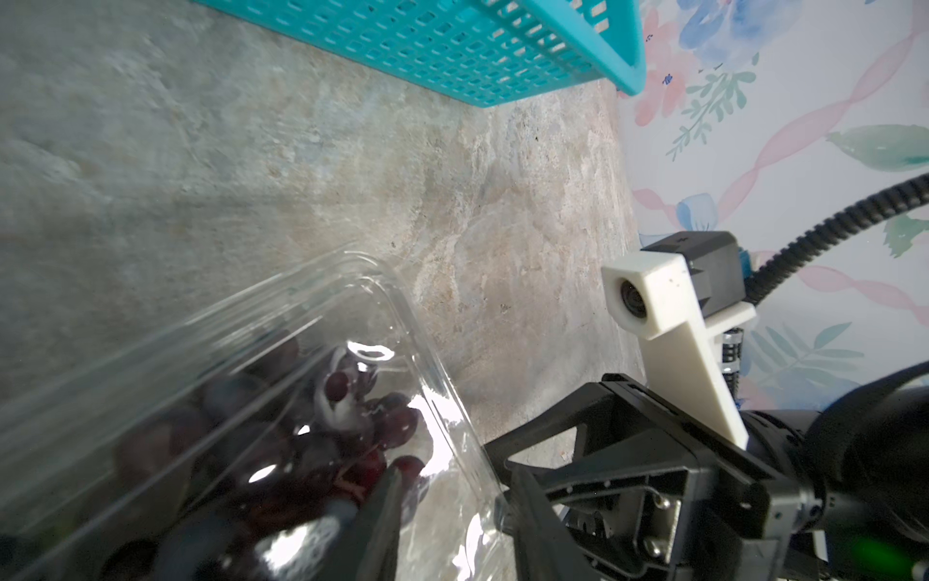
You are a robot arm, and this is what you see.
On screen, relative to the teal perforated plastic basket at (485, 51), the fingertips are lower.
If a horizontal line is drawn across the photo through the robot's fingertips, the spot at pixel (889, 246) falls above it.
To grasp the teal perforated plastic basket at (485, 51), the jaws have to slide right.
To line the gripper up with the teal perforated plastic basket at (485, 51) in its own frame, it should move 1.4 centimetres to the right and 11.8 centimetres up.
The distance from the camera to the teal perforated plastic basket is 16.7 centimetres.
